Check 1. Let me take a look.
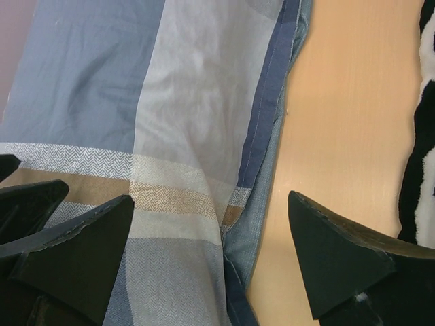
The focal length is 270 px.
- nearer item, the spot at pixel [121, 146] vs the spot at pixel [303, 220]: the spot at pixel [303, 220]
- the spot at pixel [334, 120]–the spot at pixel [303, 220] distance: 24.0 cm
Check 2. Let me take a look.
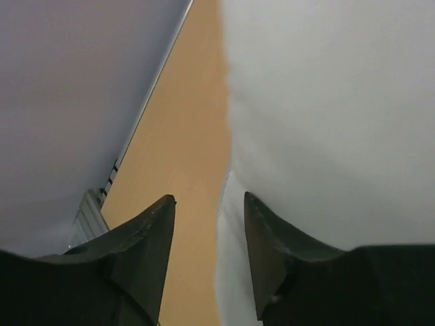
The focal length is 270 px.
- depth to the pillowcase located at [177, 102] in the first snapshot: 26.9 cm
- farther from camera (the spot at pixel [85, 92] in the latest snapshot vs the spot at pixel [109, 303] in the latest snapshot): the spot at pixel [85, 92] in the latest snapshot
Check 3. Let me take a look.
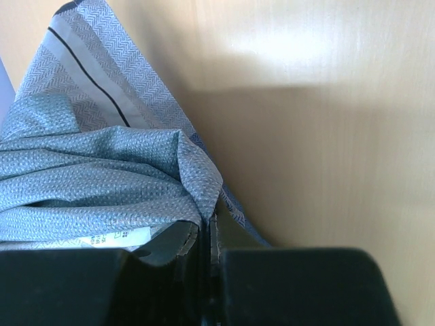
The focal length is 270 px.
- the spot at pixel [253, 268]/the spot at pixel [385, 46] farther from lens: the spot at pixel [385, 46]
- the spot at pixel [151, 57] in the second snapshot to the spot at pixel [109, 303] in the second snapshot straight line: 42.1 cm
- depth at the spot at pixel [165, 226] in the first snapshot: 26.4 cm
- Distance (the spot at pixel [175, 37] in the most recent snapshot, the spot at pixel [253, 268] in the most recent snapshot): 26.4 cm
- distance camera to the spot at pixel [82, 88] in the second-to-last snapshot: 38.9 cm
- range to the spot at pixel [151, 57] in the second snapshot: 42.4 cm
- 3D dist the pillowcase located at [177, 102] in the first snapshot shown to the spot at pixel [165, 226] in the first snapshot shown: 12.5 cm
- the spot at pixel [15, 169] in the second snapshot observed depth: 40.5 cm
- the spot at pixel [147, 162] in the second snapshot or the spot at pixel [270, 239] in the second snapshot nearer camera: the spot at pixel [270, 239] in the second snapshot
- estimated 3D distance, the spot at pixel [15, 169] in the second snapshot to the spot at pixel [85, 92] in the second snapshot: 16.1 cm
